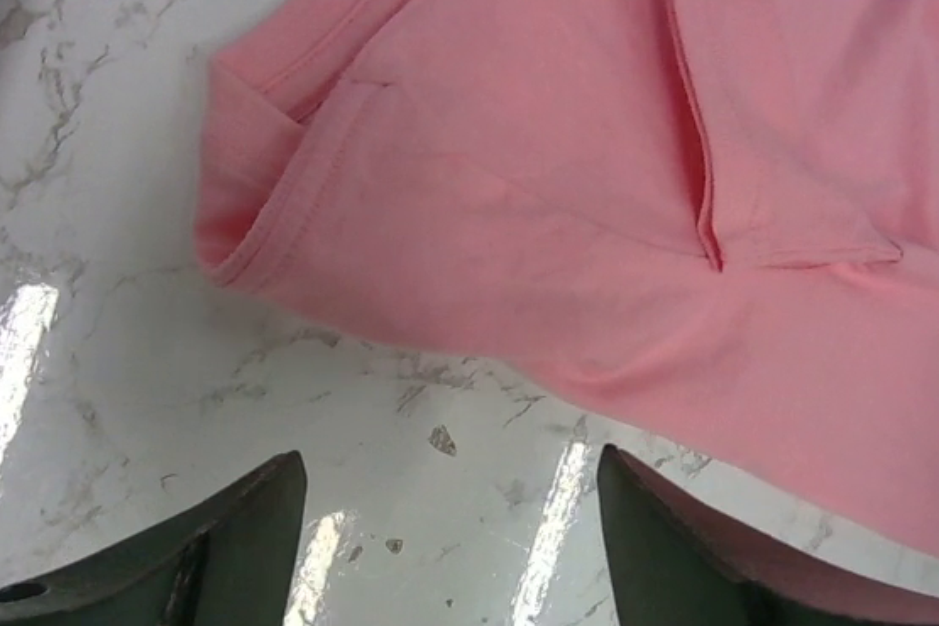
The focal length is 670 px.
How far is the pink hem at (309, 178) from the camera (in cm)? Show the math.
True size ≈ 6.5 cm
Opposite edges: (236, 286), (373, 85)
Size in pixels = √((373 − 236)² + (286 − 85)²) = 243 px
Distance from the camera = focal length × true size / size in pixels = 670 × 6.5 / 243 = 17.9 cm
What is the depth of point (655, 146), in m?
0.215
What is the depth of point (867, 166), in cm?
25.7
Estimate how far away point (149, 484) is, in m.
0.165
